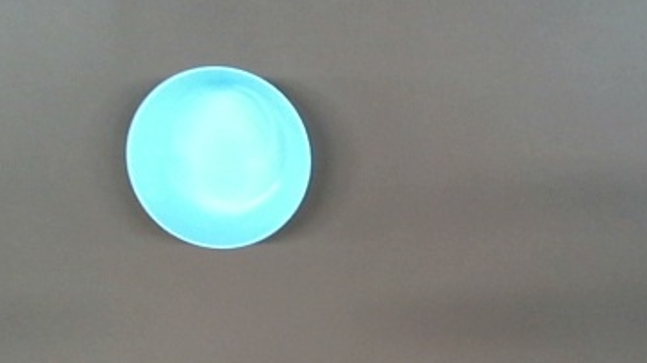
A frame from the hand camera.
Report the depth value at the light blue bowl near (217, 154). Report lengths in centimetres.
Around 49 cm.
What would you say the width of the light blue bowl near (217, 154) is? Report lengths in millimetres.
Around 121 mm.
